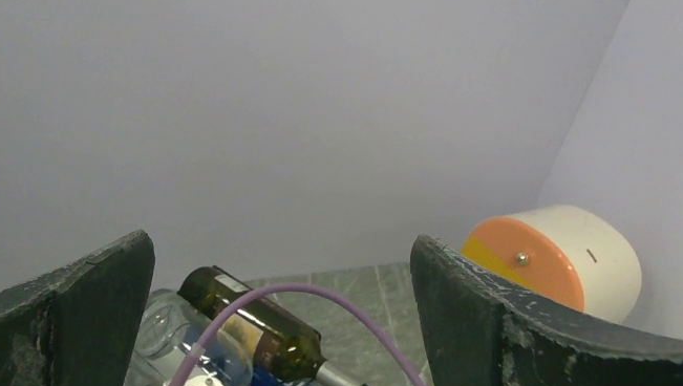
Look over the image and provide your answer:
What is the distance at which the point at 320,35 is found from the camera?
26.95 inches

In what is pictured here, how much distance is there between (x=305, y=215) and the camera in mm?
854

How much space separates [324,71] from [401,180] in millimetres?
282

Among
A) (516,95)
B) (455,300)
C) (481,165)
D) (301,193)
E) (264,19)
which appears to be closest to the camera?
(455,300)

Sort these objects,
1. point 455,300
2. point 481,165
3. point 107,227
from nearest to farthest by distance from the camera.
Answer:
1. point 455,300
2. point 107,227
3. point 481,165

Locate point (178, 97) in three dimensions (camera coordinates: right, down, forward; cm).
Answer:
(-24.2, -14.3, 65.1)

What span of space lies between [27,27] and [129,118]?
169 millimetres

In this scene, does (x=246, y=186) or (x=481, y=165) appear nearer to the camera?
(x=246, y=186)

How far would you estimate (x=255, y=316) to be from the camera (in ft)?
1.895

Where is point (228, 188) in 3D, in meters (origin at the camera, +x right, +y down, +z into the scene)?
(-0.195, -0.008, 0.762)

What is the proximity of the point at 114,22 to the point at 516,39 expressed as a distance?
0.659m

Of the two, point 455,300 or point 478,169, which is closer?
point 455,300

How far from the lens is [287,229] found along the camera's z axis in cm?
85.4

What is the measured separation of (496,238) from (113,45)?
2.174ft

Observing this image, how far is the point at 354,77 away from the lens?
0.742 meters

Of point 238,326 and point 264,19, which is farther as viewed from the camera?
point 264,19

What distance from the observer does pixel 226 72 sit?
66.0 centimetres

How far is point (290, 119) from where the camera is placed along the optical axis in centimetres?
73.8

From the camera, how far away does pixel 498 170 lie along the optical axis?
3.211ft

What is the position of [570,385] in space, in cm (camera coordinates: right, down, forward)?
(3.2, 2.7, 6.7)

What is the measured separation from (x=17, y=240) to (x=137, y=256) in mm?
710

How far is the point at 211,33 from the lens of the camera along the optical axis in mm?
622

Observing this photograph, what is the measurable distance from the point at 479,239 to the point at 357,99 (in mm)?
325
